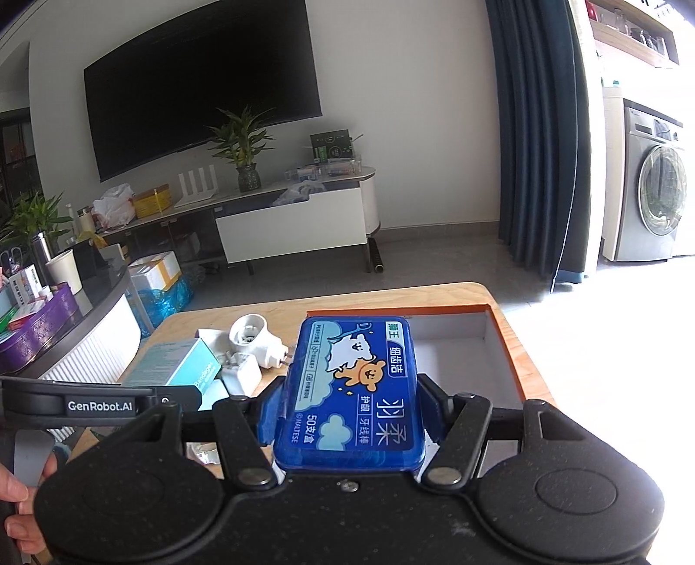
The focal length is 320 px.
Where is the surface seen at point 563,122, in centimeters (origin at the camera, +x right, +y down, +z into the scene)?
(71.4, -60.9, 78.2)

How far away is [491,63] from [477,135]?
397 millimetres

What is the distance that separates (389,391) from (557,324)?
1064mm

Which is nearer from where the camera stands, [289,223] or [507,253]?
[289,223]

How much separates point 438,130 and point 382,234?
0.607m

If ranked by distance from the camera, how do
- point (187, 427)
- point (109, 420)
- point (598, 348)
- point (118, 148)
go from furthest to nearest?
point (118, 148), point (598, 348), point (109, 420), point (187, 427)

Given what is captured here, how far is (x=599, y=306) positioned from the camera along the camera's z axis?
96.2 centimetres

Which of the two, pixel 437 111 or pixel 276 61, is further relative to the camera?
pixel 437 111

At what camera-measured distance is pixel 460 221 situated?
1.581 metres

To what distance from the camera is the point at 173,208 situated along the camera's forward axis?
4.539ft

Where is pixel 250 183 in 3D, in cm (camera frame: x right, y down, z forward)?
(-43.2, -52.8, 130.3)

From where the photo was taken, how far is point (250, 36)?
3.413 feet

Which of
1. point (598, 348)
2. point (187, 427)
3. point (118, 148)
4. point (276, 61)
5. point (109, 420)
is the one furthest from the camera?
point (118, 148)

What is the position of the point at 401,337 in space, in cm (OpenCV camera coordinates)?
(2.2, 1.4, 13.6)

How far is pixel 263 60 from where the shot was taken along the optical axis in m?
1.114

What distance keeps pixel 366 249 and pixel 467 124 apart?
792 millimetres

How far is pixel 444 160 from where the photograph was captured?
1.410 m

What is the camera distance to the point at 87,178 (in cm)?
136.5

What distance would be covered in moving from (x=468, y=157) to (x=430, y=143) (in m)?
0.203

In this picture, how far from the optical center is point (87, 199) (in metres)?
1.425

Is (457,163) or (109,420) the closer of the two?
(109,420)

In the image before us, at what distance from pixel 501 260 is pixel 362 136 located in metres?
0.853

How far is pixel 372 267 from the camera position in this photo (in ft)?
4.631
